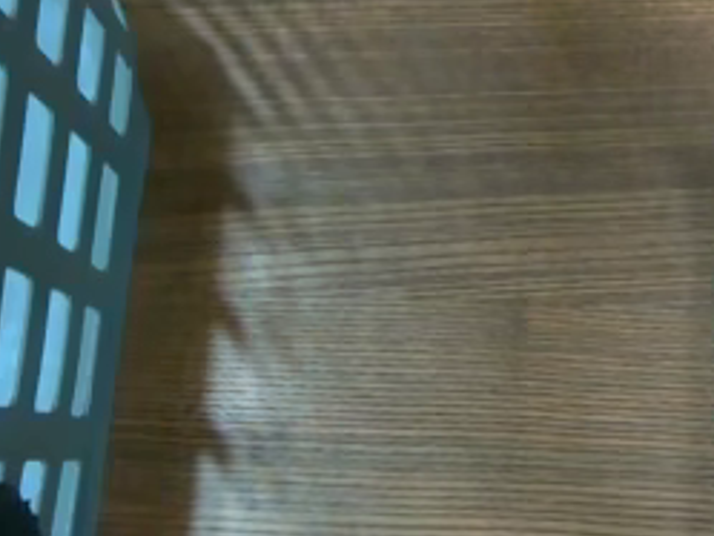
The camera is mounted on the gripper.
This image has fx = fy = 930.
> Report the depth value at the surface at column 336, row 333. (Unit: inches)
11.3
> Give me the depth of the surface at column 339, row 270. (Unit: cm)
29.0
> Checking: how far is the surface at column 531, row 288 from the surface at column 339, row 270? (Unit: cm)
5.9
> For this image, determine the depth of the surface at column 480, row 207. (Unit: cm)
28.6
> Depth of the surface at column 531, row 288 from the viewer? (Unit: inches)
10.9
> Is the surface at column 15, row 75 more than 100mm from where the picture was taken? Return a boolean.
true
